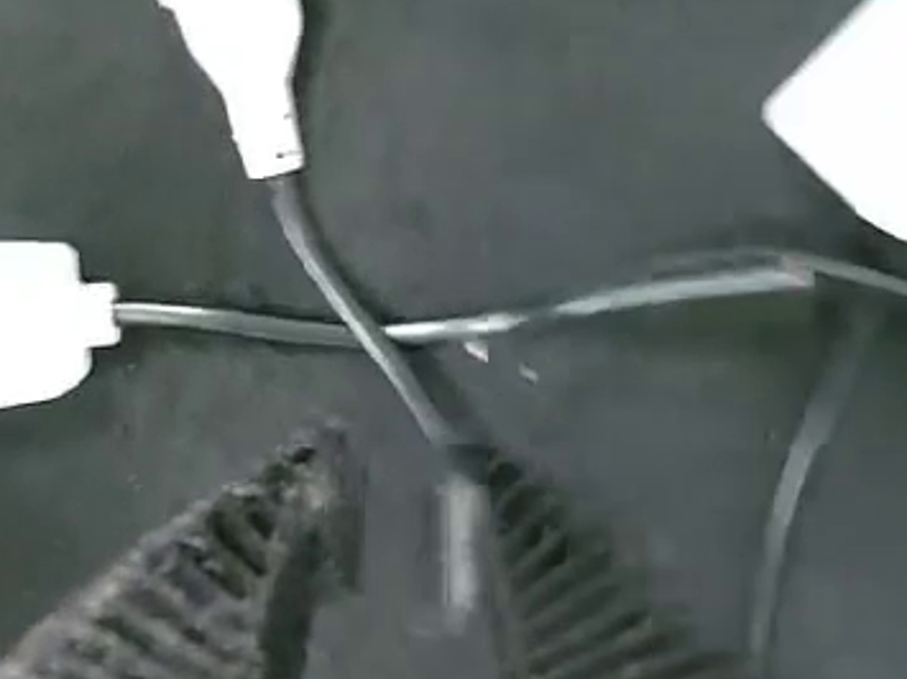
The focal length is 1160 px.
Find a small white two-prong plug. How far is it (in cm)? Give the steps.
Location: (238, 14)
Edges: (179, 25), (302, 27)
Apparent size = √((302 − 179)² + (27 − 25)²) = 123 px
Physical size ≈ 2.3 cm
Distance = focal length × physical size ÷ apparent size = 1160 × 2.3 ÷ 123 = 21.7 cm
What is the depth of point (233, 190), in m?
0.225
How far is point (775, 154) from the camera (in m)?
0.220
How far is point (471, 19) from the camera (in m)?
0.218
